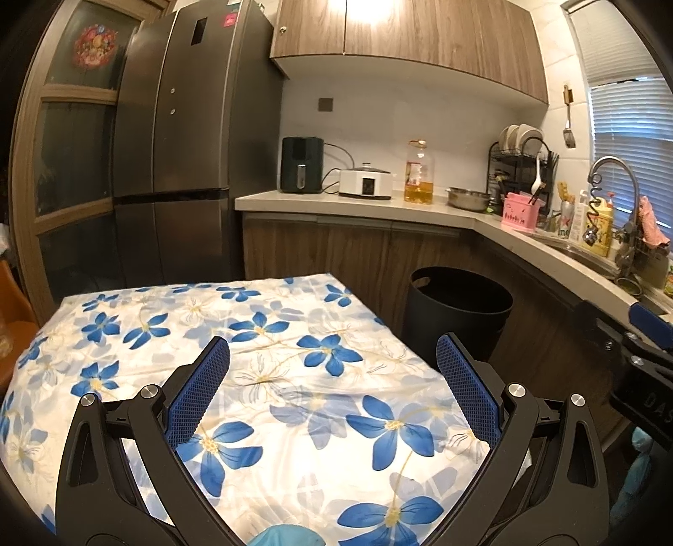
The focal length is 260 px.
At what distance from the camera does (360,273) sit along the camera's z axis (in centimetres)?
104.9

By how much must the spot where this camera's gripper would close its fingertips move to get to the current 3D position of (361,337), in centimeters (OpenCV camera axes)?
(4.8, 8.5, 29.7)

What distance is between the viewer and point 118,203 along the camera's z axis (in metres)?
0.909

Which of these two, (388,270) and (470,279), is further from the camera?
(388,270)

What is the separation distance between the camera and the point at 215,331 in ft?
1.267

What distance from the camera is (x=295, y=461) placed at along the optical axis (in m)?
0.202

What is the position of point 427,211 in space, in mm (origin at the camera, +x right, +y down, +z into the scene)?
(358, -213, 918)

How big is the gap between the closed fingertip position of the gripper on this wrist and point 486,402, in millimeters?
84

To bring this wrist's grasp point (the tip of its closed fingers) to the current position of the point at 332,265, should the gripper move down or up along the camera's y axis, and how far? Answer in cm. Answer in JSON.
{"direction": "up", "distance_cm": 4.2}

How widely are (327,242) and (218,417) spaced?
83.6 centimetres

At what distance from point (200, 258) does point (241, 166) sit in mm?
424

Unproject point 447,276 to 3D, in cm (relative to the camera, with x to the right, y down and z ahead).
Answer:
(27.0, 2.1, 56.4)

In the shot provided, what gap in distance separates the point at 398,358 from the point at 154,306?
473 millimetres

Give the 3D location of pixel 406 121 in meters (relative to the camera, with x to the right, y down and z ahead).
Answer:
(0.430, -0.859, 1.290)

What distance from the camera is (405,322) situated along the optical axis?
0.484 m

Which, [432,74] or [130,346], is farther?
[432,74]

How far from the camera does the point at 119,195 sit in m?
0.891

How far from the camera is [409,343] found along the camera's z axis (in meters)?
0.463

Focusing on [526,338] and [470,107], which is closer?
[526,338]

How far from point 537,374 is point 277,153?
157.6 cm

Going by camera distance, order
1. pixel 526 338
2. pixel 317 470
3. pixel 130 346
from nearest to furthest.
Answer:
pixel 317 470 < pixel 130 346 < pixel 526 338

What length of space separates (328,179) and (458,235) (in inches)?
30.46

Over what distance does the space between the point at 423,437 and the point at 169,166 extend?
44.89 inches

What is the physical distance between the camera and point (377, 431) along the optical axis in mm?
243

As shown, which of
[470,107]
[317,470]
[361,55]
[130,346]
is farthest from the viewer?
[470,107]

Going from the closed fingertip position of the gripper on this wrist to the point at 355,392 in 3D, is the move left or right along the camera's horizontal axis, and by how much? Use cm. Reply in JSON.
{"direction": "right", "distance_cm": 2.8}

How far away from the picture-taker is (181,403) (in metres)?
0.065
